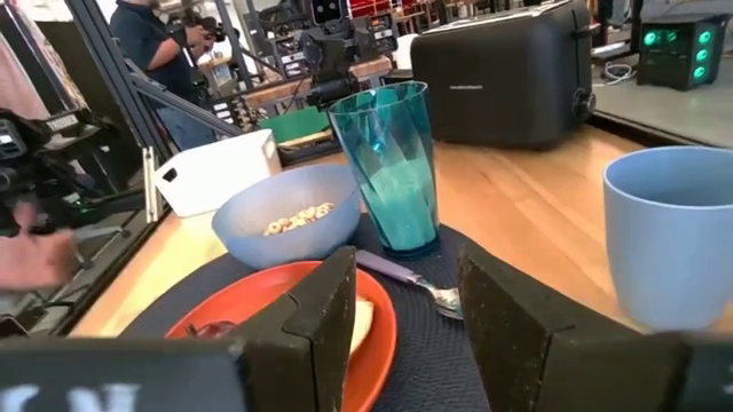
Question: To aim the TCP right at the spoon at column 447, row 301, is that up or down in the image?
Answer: Go down.

